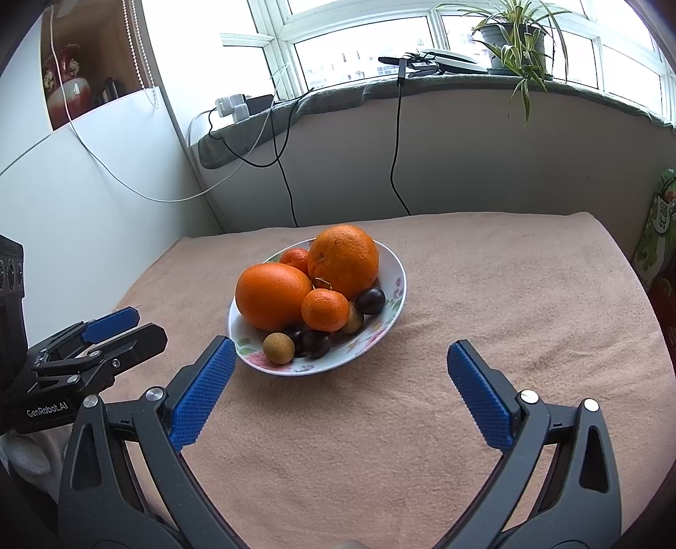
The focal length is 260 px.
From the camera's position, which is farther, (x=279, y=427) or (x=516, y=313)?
(x=516, y=313)

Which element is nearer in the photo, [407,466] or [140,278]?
[407,466]

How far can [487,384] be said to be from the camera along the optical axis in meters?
0.072

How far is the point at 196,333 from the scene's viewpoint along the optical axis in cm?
28.4

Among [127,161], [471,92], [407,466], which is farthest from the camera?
[127,161]

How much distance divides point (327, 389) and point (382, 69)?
125.3 cm

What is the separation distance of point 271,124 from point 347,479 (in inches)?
21.38

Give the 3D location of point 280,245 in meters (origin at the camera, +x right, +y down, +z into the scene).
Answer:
(-0.089, -0.032, 0.386)

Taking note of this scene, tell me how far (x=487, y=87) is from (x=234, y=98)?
0.521 m

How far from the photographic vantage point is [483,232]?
0.289m

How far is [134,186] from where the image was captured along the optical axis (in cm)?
41.1

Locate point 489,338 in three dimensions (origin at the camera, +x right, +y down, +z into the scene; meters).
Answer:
(0.125, 0.060, 0.186)

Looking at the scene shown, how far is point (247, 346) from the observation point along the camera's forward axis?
0.219 m

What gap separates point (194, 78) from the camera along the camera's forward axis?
49.8cm

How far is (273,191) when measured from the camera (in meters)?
0.542

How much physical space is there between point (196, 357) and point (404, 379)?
22.4 centimetres

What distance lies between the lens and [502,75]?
0.283 meters

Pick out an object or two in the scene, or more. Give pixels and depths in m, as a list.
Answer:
- tan longan [278,348]: 0.189 m
- mandarin [325,309]: 0.191 m
- flowered plate [397,274]: 0.234 m
